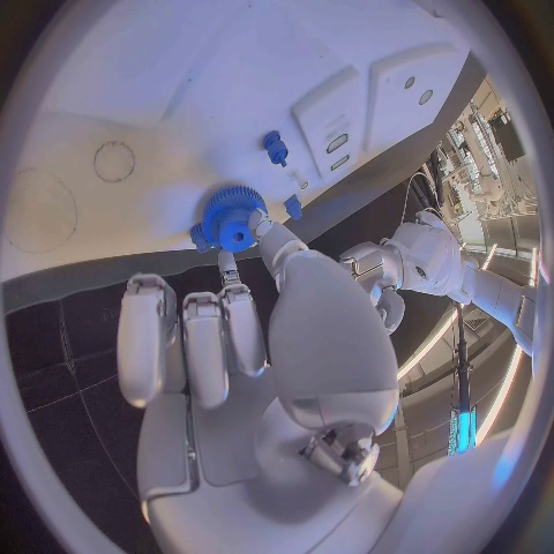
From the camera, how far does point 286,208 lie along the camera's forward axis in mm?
207

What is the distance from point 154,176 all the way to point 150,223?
0.045 metres

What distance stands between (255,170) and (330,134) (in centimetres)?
7.1

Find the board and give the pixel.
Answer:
[173, 82]

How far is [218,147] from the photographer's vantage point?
8.5 centimetres

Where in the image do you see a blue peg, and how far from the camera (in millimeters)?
(275, 147), 96 millimeters

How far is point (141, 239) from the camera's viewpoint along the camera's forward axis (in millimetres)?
113

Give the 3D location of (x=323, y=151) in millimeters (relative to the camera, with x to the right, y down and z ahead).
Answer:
(50, -97, 127)

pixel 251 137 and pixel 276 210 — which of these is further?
pixel 276 210

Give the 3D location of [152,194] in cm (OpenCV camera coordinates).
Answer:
(-8.3, -4.6, 8.4)

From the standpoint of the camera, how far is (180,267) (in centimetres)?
22.1

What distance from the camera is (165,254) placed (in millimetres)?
163

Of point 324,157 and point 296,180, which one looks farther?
point 296,180

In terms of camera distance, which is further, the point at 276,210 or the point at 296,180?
the point at 276,210

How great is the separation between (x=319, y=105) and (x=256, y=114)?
1.68 inches

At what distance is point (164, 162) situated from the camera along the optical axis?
0.070 metres

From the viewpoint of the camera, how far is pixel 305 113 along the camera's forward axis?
8.1cm

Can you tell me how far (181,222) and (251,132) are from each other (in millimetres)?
92

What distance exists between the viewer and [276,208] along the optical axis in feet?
0.706
